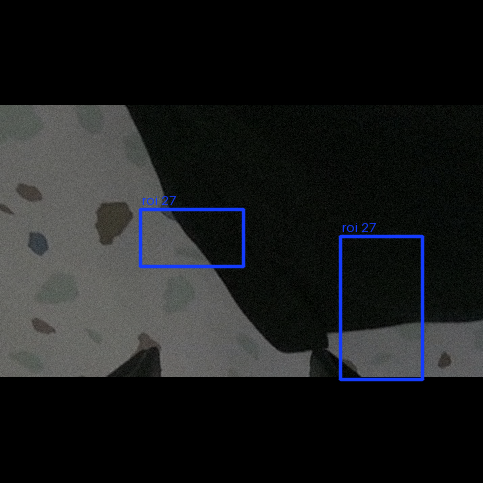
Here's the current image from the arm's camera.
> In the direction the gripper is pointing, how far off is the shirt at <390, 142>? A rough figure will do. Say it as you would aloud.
five centimetres
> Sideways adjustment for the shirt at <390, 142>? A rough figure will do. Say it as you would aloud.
right four centimetres
